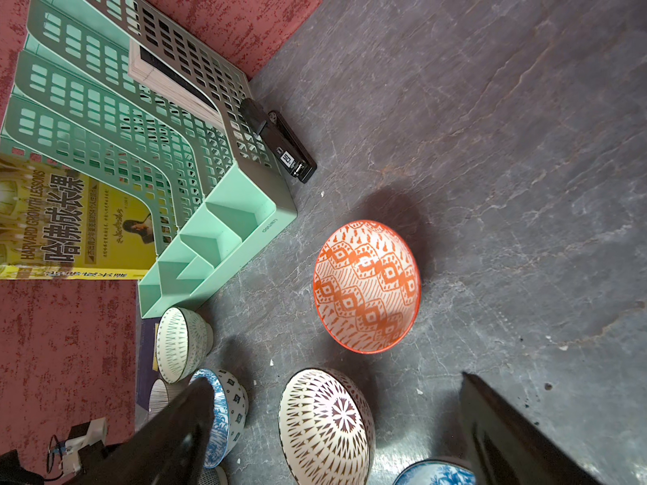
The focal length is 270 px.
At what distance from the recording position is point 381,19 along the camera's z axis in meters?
0.344

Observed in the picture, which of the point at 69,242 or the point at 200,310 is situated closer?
the point at 69,242

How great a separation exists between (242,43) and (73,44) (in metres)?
0.236

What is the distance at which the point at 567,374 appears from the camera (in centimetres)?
20.5

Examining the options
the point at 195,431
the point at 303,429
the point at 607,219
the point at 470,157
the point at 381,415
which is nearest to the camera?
the point at 195,431

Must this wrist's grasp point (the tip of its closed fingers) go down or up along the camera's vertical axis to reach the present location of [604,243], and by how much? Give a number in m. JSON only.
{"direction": "up", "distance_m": 0.049}

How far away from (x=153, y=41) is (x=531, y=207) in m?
0.491

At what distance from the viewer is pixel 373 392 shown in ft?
0.992

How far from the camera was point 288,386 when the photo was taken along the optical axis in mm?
305

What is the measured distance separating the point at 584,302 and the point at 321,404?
0.888 ft

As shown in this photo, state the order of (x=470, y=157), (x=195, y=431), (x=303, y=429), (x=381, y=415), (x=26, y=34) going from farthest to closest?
1. (x=26, y=34)
2. (x=303, y=429)
3. (x=381, y=415)
4. (x=470, y=157)
5. (x=195, y=431)

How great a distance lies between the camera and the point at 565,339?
20.8 centimetres

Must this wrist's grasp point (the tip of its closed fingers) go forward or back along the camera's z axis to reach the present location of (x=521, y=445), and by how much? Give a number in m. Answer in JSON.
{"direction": "back", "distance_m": 0.032}

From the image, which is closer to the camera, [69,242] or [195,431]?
[195,431]

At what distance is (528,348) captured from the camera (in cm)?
22.2

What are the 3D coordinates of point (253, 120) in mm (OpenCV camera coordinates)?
(-102, -168, 400)

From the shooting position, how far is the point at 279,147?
382mm

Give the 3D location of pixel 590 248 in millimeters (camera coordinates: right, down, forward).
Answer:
(206, 4, 203)

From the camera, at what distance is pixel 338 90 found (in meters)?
0.378

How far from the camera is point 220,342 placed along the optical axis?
488mm

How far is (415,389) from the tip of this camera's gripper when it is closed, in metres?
0.219

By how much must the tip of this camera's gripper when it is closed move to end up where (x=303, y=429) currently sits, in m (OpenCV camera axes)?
(-0.026, 0.149, 0.220)

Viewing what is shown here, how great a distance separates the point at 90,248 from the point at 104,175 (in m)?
0.127

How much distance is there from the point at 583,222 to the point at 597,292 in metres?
0.051

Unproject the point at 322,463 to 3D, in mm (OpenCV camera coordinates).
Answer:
(-1, 221, 297)

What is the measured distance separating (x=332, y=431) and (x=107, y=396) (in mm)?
681

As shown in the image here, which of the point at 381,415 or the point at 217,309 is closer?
the point at 381,415
